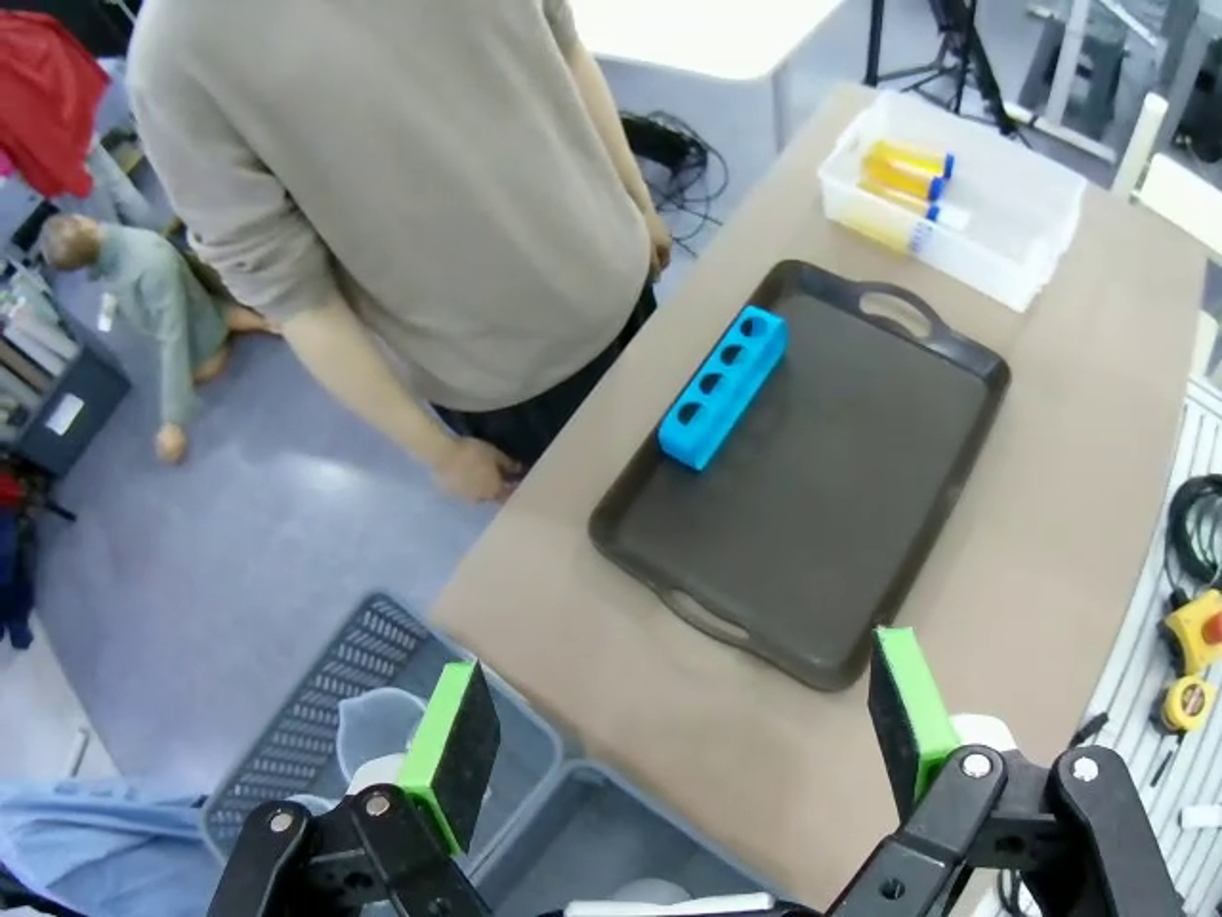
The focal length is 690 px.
how big is the rack lengthwise
A rough figure will do.
The estimated length of the rack is 18 cm.
